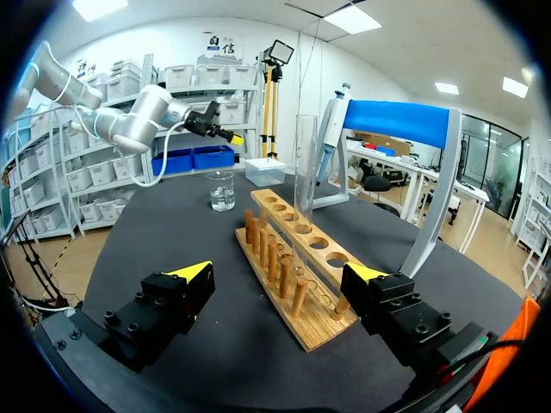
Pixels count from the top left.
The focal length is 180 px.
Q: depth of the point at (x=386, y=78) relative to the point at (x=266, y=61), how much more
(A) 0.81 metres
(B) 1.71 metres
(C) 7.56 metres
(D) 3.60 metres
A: B
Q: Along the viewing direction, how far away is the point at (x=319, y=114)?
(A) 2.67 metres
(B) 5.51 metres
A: A
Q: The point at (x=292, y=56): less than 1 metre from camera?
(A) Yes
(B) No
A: B
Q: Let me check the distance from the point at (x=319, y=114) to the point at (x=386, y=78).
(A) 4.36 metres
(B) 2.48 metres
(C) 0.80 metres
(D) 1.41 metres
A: B
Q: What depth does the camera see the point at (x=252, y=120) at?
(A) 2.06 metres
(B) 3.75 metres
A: A
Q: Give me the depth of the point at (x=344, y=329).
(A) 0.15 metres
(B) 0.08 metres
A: A
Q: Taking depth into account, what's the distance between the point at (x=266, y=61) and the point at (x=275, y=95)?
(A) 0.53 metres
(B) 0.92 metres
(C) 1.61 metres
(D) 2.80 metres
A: A
